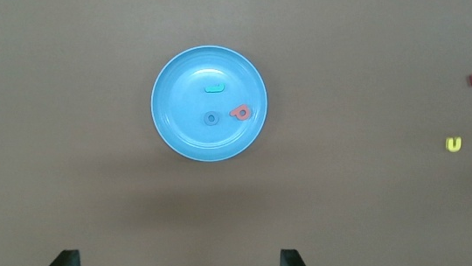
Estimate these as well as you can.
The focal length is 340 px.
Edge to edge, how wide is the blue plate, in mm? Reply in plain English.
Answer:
The blue plate: about 197mm.
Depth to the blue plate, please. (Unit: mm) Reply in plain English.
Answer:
Approximately 592mm.
